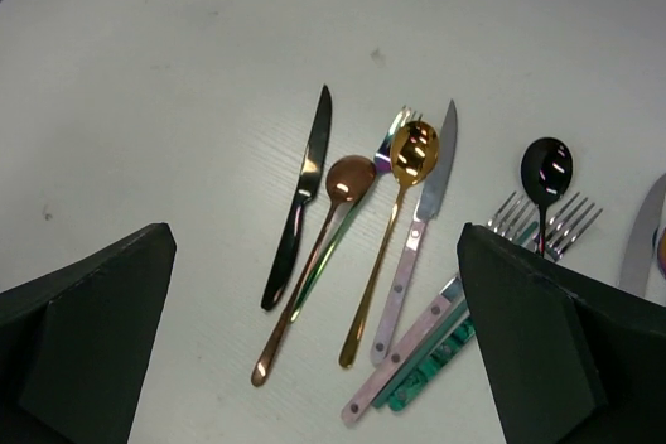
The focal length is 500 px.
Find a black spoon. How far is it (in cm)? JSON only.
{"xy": [548, 167], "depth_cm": 38.8}
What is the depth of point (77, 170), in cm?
49.2
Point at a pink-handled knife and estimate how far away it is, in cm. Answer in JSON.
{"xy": [435, 186], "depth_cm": 41.5}
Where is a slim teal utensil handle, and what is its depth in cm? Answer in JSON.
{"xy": [419, 379], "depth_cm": 35.2}
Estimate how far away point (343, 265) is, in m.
0.404
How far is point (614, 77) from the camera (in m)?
0.430
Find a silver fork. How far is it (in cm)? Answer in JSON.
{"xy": [408, 114], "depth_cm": 45.1}
